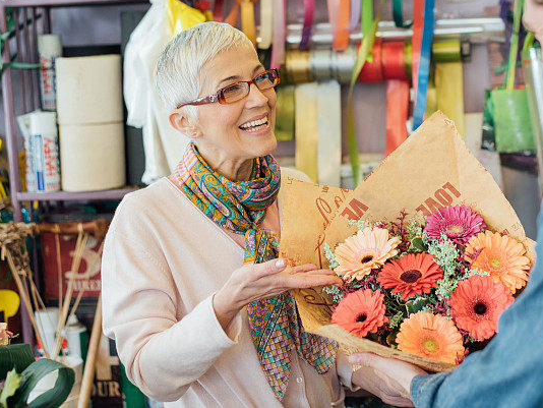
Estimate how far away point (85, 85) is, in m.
2.818
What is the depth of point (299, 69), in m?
2.924
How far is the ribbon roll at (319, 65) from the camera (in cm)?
291.8
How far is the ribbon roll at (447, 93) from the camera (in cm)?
294.5
